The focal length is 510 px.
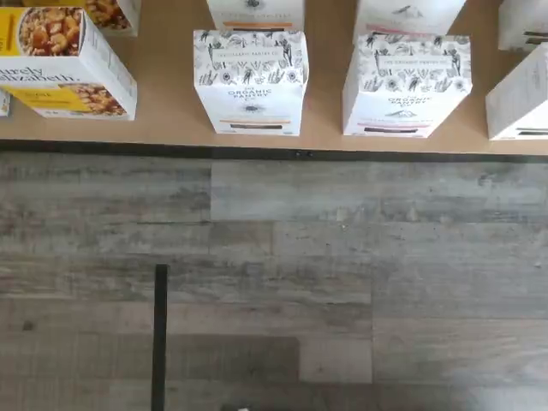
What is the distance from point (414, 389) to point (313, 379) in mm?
146

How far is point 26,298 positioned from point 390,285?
21.61 inches

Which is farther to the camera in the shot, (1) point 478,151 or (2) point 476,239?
(2) point 476,239

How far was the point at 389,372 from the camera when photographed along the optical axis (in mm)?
756

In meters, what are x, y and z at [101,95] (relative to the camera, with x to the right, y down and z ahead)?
(-0.223, -0.148, 0.645)

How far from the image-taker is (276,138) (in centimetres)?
73.7

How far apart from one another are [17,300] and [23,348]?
0.072 meters

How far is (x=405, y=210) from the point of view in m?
0.791

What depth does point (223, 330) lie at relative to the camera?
772 millimetres

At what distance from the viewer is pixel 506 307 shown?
0.769 metres

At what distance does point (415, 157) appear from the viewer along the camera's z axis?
30.27 inches

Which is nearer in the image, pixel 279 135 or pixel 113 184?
pixel 279 135

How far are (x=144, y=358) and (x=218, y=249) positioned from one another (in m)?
0.193

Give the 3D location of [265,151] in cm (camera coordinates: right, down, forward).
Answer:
(-2.4, -9.4, 77.0)

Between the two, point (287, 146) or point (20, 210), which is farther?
point (20, 210)

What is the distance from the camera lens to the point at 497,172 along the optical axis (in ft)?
2.614

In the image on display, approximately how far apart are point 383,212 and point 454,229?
10.9 cm

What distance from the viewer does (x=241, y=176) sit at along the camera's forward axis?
2.646 feet

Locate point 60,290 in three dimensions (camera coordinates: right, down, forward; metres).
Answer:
(-0.334, 0.114, 0.786)

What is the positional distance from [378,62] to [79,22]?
0.322 metres

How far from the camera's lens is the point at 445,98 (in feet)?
1.875
